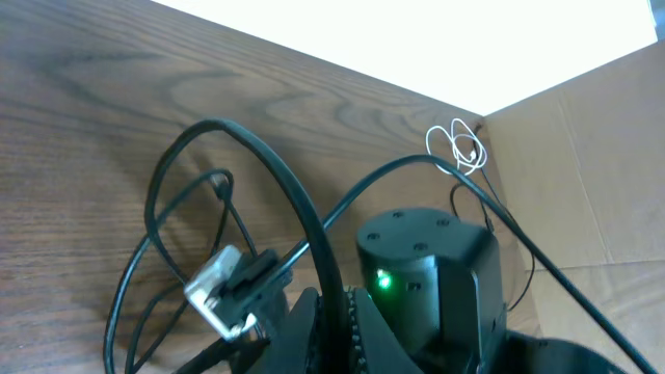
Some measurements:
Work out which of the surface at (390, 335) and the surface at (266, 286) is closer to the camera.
The surface at (390, 335), I think.
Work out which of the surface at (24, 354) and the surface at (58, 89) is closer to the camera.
The surface at (24, 354), I think.
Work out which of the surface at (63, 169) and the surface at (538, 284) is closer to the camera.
The surface at (63, 169), I think.
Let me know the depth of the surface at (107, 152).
Around 0.289 meters.
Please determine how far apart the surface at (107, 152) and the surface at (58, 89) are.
Roughly 0.062 meters.
